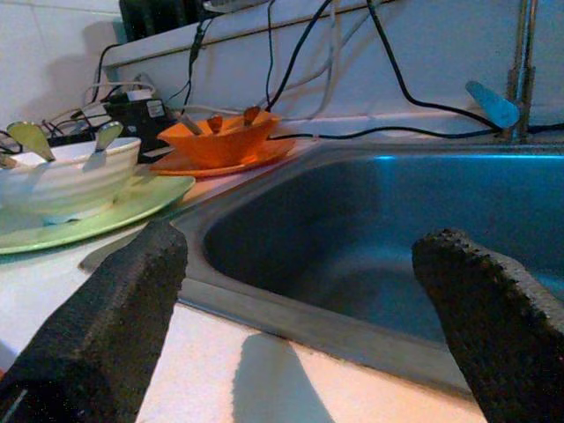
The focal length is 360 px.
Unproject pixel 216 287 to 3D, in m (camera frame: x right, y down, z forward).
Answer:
(-0.038, 0.046, 0.207)

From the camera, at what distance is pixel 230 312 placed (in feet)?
0.593

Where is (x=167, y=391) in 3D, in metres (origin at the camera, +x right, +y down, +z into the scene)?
(-0.045, 0.072, 0.139)

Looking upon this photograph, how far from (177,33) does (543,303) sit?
0.799 m

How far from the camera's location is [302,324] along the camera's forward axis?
0.541 feet

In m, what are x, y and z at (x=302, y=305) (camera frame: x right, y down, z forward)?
(0.011, 0.049, 0.181)

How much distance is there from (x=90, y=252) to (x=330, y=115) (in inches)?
18.22

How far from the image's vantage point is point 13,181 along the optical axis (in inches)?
11.74

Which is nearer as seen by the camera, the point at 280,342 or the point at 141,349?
the point at 141,349

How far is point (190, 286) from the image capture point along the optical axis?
21.2 cm

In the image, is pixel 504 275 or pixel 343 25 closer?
pixel 504 275

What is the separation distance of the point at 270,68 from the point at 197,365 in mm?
577

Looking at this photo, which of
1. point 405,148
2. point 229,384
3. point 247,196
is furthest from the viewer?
point 405,148

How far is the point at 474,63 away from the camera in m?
0.471

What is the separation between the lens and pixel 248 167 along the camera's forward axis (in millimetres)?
490

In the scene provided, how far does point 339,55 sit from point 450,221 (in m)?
0.311

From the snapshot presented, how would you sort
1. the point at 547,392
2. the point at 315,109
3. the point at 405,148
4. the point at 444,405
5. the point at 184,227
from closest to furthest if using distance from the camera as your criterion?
the point at 547,392 → the point at 444,405 → the point at 184,227 → the point at 405,148 → the point at 315,109

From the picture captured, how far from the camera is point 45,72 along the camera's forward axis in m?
0.809

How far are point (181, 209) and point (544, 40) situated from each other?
0.477 m

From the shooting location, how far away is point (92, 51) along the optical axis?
34.80 inches

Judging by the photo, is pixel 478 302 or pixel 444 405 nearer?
pixel 478 302

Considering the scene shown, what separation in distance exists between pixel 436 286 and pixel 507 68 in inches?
18.95

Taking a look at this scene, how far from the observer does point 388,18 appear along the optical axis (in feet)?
1.660
